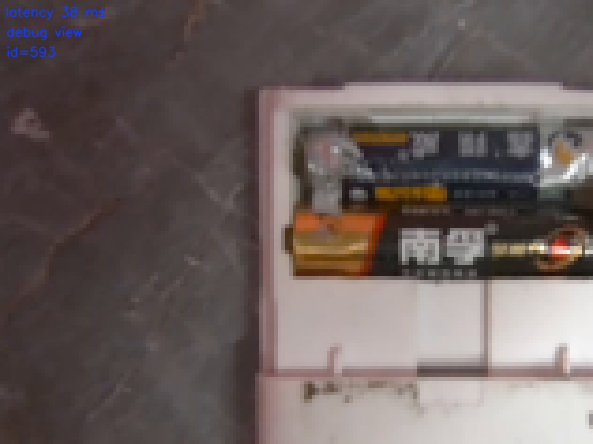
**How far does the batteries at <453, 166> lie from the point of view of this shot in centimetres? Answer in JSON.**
{"result_cm": 8.4}

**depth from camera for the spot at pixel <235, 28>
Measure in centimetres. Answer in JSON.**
{"result_cm": 10.6}

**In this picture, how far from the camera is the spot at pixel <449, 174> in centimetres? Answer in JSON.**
{"result_cm": 8.4}

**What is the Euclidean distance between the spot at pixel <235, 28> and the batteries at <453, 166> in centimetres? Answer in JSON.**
{"result_cm": 4.3}

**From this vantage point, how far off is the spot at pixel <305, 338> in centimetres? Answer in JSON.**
{"result_cm": 8.4}

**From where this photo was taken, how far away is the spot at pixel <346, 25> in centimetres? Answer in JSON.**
{"result_cm": 10.2}

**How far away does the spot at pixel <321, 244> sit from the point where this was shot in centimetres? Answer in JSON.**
{"result_cm": 8.6}

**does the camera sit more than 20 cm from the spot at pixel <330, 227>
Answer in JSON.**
{"result": false}

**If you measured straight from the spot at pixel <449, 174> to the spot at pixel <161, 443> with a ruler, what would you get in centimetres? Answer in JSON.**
{"result_cm": 6.1}

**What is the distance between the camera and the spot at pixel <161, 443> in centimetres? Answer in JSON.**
{"result_cm": 10.1}

